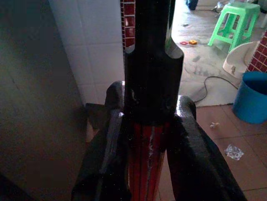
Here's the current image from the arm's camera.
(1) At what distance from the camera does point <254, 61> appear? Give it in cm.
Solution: 122.6 cm
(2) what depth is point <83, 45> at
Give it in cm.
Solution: 85.8 cm
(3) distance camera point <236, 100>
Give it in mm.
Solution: 1114 mm
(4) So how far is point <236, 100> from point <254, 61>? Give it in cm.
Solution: 36.6 cm
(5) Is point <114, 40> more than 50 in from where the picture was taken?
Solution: nope
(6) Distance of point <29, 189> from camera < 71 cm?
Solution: yep
